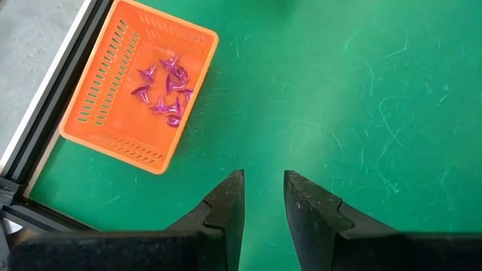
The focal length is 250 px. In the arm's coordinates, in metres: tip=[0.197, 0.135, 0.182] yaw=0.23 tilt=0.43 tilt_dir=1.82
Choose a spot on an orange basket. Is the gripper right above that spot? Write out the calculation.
Orange basket: at (98, 128)
Spot straight below the gripper: (253, 166)
Offset right in the image ≈ -0.178 m
Offset up in the image ≈ 0.045 m
Image right, in the arm's axes = (cos(yaw), sin(yaw)) = (cos(0.23), sin(0.23)) = (0.974, 0.228)
Image up, in the arm's axes = (-sin(yaw), cos(yaw)) = (-0.228, 0.974)
Move = offset right * image right + offset up * image up = -0.178 * (0.974, 0.228) + 0.045 * (-0.228, 0.974) = (-0.184, 0.003) m
New position = tip + move = (0.197, 0.135) + (-0.184, 0.003) = (0.013, 0.138) m
Distance to move = sqrt((-0.184)^2 + 0.003^2) = 0.184 m
Lined up (within 0.02 m)? 0.184 >= 0.02, so no
